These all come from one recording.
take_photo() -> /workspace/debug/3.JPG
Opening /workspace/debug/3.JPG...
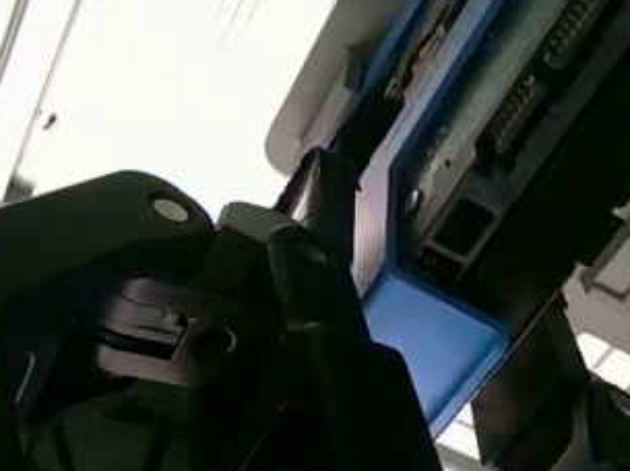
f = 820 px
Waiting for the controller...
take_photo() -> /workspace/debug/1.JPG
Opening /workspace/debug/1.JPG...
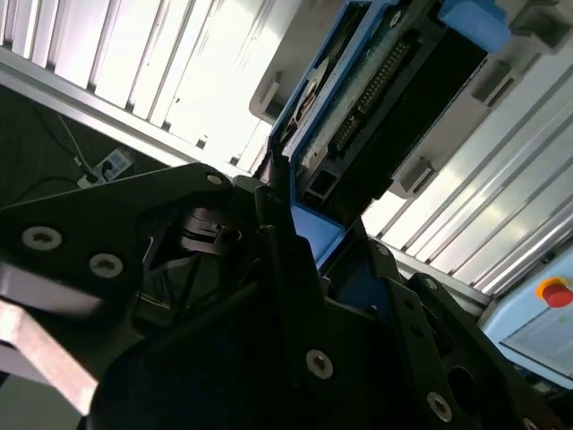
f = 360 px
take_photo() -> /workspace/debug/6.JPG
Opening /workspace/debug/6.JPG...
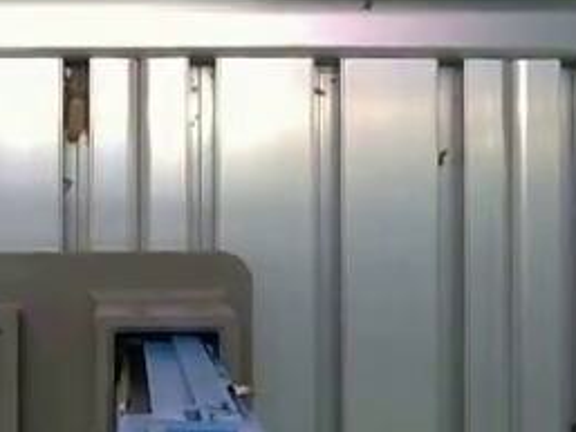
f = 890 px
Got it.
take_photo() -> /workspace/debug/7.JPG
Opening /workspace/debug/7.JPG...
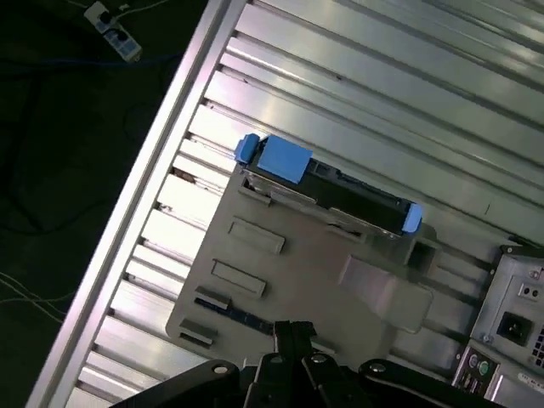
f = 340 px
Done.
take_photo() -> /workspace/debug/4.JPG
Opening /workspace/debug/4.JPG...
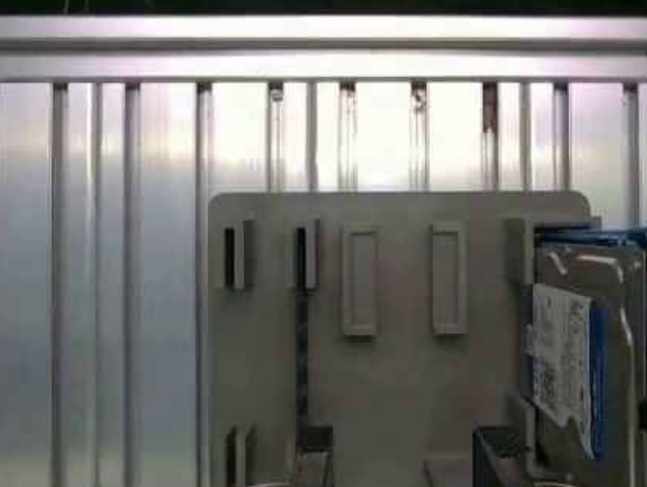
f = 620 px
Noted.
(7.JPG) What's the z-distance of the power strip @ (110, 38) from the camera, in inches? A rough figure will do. 45 inches
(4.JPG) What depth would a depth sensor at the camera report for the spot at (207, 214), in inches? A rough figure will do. 14 inches
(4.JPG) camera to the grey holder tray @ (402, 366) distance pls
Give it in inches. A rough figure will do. 13 inches
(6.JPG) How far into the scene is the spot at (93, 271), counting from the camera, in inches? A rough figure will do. 11 inches
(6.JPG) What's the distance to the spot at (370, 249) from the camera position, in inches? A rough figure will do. 12 inches
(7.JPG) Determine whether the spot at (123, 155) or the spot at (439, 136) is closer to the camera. the spot at (439, 136)
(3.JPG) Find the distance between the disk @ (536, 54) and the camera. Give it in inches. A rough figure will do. 4 inches
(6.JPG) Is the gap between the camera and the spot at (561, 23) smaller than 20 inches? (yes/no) yes
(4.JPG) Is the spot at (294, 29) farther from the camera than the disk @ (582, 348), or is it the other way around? the spot at (294, 29)
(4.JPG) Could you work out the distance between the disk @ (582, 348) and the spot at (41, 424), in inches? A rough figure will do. 11 inches
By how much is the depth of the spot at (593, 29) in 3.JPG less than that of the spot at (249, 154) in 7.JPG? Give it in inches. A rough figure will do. 3 inches
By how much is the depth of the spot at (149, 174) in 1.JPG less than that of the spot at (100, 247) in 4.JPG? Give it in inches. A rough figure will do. 10 inches
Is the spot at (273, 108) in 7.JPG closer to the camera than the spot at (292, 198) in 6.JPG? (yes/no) no
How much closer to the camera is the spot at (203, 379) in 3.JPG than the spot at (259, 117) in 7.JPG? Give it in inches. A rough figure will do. 10 inches
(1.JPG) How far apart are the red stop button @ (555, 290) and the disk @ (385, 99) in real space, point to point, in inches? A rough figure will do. 18 inches
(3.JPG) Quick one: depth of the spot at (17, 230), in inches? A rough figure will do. 4 inches
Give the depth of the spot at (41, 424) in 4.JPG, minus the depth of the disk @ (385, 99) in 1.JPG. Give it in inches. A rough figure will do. 10 inches
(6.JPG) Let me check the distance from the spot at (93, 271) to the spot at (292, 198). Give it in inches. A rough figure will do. 3 inches
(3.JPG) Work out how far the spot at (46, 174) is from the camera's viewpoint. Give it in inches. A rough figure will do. 11 inches
